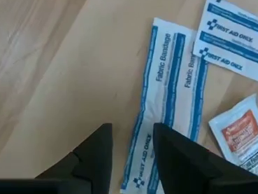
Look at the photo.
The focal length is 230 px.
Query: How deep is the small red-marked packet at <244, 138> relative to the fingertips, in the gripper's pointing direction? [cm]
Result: 1.2
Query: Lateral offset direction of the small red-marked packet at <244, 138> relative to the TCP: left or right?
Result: right
